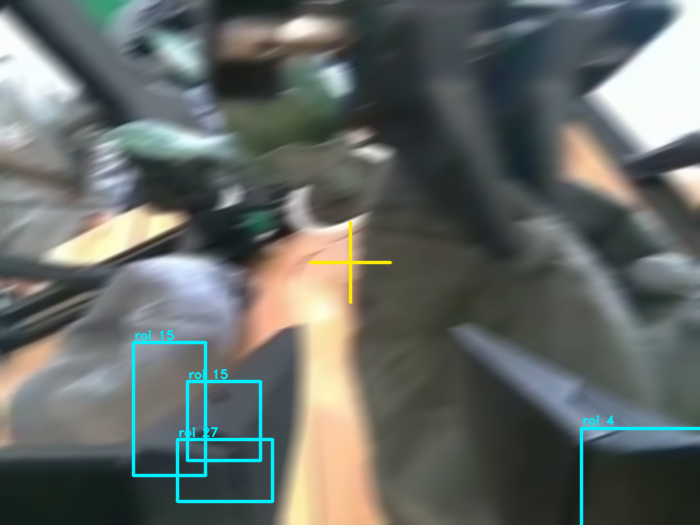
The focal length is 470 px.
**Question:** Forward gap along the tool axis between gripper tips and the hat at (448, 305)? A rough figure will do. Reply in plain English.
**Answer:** It's 7cm.

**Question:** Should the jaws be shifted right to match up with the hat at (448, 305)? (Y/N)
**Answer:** Y

